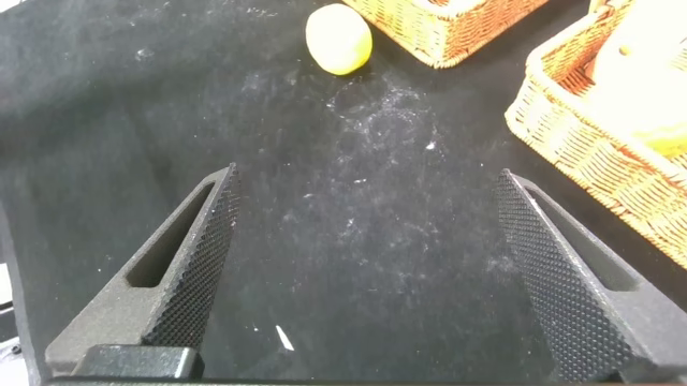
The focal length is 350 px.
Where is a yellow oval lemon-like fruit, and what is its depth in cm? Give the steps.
Pixel: (337, 30)
Edge pixels: (310, 52), (366, 25)
Size in pixels = √((366 − 310)² + (52 − 25)²) = 62 px
Actual size ≈ 6.4 cm
Distance = focal length × actual size ÷ size in pixels = 350 × 6.4 ÷ 62 = 36.1 cm
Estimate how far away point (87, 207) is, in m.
0.360
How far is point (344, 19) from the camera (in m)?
0.356
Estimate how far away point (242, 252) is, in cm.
31.3
